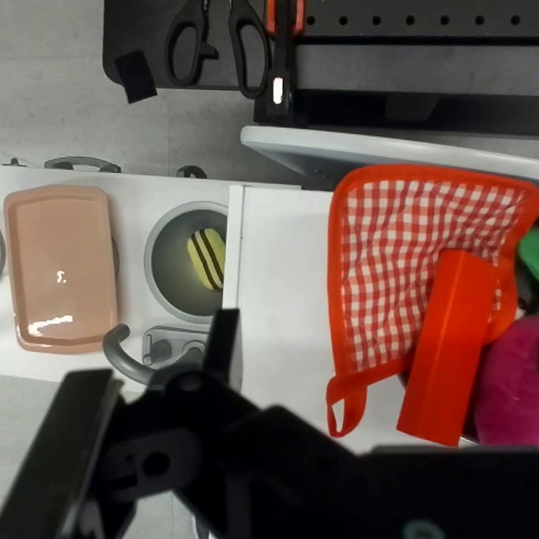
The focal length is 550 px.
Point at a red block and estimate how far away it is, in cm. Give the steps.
Location: (448, 345)
Edges: (418, 338), (480, 355)
Size in pixels = √((480 − 418)² + (355 − 338)²) = 64 px
Actual size ≈ 3.1 cm
Distance from the camera = focal length × actual size ÷ size in pixels = 550 × 3.1 ÷ 64 = 26.6 cm
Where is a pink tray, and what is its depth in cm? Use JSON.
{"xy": [63, 278], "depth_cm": 75.1}
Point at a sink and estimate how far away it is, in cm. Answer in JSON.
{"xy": [165, 272], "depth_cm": 75.9}
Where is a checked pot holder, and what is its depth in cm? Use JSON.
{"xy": [392, 263], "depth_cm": 27.1}
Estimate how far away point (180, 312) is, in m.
0.748
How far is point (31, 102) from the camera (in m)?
1.249
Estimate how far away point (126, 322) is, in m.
0.764
